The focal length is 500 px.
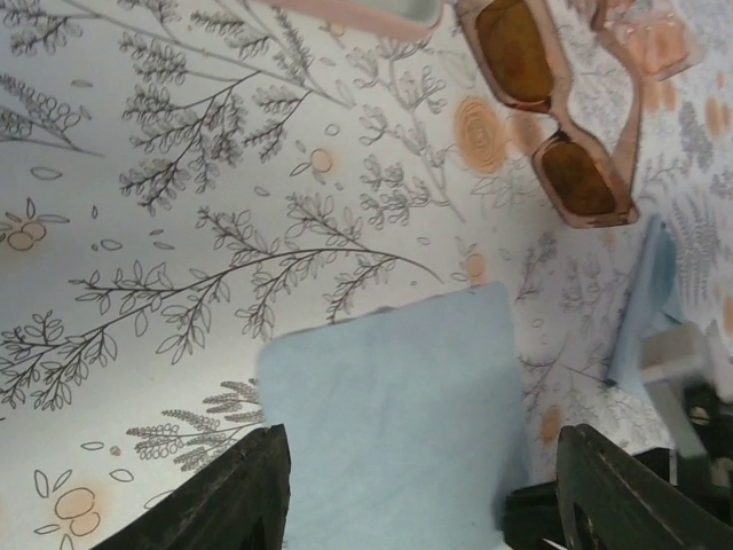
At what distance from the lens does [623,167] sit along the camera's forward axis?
10.93 inches

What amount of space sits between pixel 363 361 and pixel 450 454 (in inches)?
2.65

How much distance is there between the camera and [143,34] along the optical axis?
0.155 m

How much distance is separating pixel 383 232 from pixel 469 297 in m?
0.059

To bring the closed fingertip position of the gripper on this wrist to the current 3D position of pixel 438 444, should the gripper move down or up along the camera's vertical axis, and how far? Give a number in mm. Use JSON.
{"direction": "down", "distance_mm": 41}

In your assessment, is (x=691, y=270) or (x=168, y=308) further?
(x=691, y=270)

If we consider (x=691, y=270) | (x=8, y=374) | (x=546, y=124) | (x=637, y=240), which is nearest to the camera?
(x=8, y=374)

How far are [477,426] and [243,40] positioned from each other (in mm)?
191

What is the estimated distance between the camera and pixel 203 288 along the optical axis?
16.3 cm

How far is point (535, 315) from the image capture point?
0.873 feet

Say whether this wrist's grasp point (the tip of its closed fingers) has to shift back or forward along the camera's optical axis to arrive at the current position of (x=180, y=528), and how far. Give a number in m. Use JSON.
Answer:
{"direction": "back", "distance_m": 0.034}

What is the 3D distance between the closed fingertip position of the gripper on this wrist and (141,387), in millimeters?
95

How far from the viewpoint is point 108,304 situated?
14.7 cm

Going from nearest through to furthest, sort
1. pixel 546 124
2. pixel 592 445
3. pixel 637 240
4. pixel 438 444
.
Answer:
pixel 592 445
pixel 438 444
pixel 546 124
pixel 637 240

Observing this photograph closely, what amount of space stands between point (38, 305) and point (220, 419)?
0.061 m

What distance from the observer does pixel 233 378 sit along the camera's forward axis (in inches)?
6.58

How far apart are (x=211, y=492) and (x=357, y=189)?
146 millimetres

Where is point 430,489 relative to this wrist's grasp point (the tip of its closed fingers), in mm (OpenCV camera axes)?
(17, 60, 121)

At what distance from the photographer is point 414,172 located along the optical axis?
8.56 inches

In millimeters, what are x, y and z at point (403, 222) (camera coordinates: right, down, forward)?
(17, -22, 213)

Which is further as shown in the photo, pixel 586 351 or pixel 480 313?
pixel 586 351

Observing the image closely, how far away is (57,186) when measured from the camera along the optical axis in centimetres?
14.1

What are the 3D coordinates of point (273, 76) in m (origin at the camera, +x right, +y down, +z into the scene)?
(-0.033, -0.071, 0.179)

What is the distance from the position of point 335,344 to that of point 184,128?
0.295 feet

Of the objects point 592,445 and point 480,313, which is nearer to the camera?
point 592,445

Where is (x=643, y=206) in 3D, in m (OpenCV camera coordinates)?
(0.207, -0.051, 0.351)

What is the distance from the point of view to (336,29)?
196 mm
